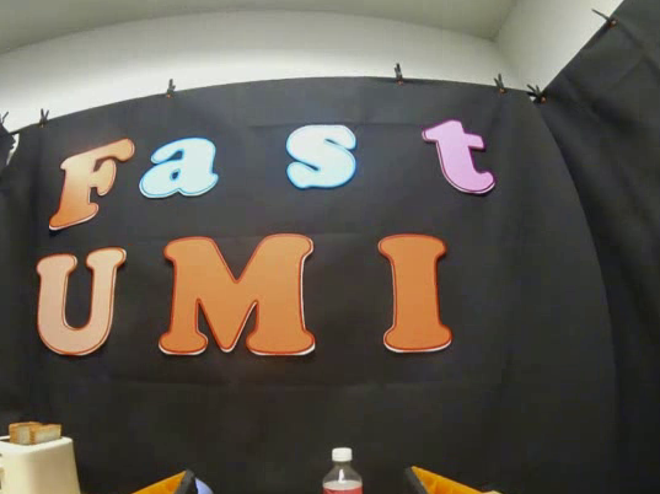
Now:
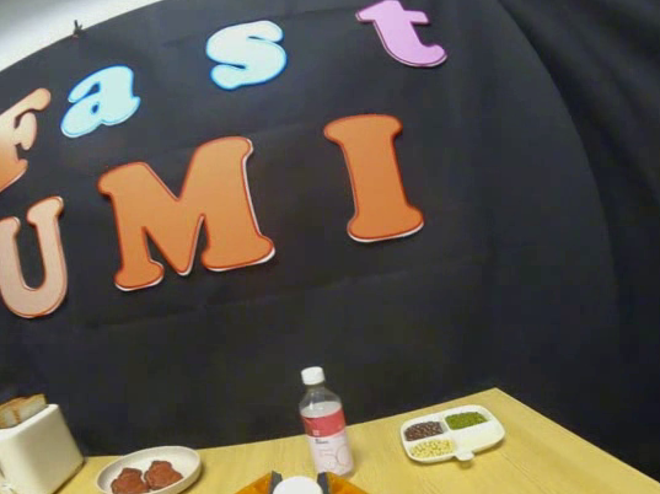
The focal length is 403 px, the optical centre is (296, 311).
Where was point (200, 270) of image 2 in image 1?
[242, 351]
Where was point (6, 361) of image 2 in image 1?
[21, 387]
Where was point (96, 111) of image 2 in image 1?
[175, 178]
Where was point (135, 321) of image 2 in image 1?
[167, 383]
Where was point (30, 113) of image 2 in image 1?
[111, 160]
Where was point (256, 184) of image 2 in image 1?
[309, 283]
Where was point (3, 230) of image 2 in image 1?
[58, 264]
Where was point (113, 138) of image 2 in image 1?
[187, 208]
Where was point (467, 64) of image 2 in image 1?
[511, 191]
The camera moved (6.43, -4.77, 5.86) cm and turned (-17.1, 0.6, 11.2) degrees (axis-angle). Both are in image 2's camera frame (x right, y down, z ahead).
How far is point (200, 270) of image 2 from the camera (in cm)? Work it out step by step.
Same point in image 1: (242, 351)
Lens distortion: too large to triangulate
Depth by eye ≈ 82.8 cm
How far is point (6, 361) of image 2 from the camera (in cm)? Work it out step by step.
Same point in image 1: (21, 387)
Lens distortion: too large to triangulate
Depth by eye ≈ 88.2 cm
